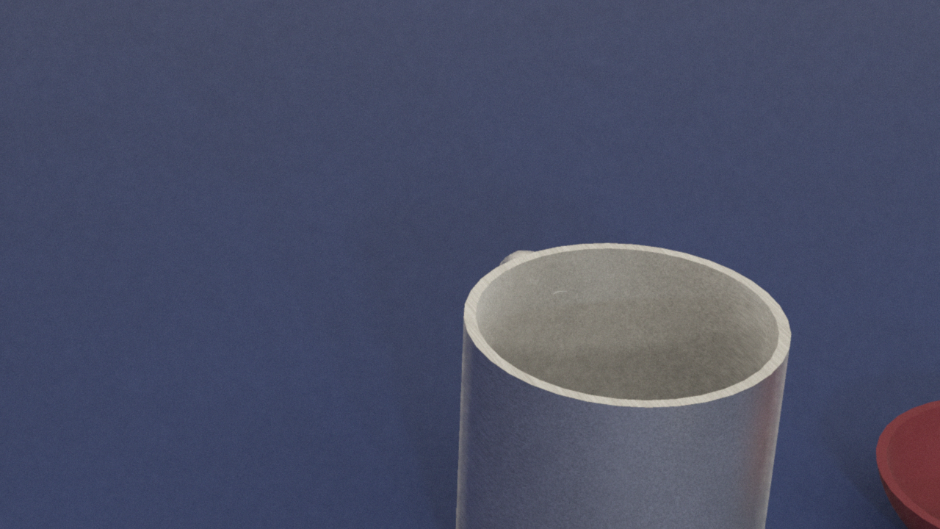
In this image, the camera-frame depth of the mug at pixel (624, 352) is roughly 50.9 centimetres.
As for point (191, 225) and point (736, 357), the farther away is point (191, 225).
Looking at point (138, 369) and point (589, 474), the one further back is point (138, 369).
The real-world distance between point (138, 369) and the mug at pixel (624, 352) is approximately 17.2 centimetres.
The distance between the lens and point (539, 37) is 86.7 centimetres.
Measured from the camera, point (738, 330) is 48.5 centimetres away.
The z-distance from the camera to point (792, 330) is 62.7 centimetres.
